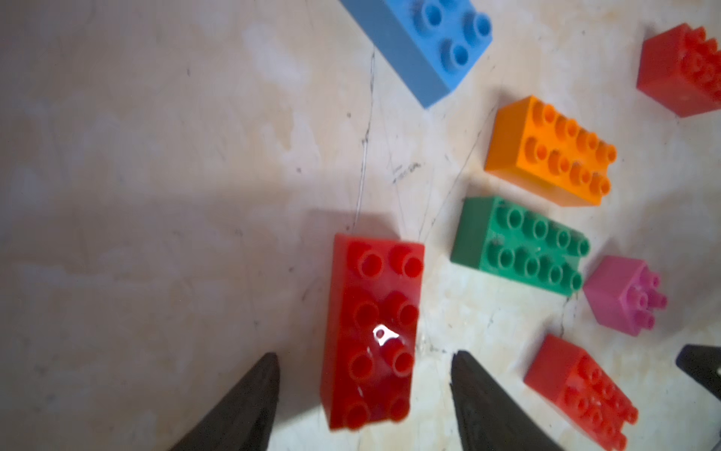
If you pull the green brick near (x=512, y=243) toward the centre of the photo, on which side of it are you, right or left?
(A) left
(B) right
A
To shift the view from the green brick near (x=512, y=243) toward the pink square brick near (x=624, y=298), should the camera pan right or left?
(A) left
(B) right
B
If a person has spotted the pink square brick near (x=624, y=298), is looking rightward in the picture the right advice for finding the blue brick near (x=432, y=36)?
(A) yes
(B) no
B
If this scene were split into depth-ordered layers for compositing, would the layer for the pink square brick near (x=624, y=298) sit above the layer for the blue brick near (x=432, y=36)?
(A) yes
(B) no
B
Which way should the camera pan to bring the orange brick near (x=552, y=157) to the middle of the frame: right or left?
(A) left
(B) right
B
